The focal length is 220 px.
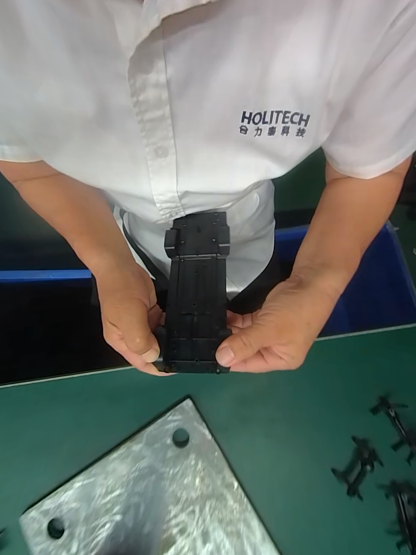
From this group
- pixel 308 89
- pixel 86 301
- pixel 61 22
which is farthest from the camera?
pixel 86 301

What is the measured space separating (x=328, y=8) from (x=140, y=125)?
142 millimetres

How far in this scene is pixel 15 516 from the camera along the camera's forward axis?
222 millimetres

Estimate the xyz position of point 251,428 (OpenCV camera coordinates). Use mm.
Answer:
(48, 166, 243)

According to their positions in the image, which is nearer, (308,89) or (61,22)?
(61,22)

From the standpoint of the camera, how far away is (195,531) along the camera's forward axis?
0.717ft

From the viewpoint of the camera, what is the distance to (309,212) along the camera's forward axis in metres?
0.756

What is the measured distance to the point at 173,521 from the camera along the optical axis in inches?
8.64

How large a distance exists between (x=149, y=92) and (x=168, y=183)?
7.6 centimetres

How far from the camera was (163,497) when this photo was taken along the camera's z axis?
0.733 ft

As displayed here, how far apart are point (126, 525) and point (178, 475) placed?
64 millimetres

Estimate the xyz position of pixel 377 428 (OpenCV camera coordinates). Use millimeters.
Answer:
(188, 168, 246)

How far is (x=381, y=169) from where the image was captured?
0.783ft

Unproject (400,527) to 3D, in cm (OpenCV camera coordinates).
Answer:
(19.7, 25.5, 22.6)

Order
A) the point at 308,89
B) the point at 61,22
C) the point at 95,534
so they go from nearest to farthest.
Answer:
the point at 61,22, the point at 308,89, the point at 95,534

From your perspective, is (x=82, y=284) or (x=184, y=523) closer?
(x=184, y=523)

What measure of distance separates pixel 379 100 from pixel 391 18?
62mm

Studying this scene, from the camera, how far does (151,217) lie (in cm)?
29.8

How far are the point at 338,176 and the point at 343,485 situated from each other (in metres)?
0.353

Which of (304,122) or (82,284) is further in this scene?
(82,284)

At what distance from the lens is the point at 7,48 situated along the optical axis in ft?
0.465

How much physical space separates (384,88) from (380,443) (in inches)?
13.32

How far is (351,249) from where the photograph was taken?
222mm
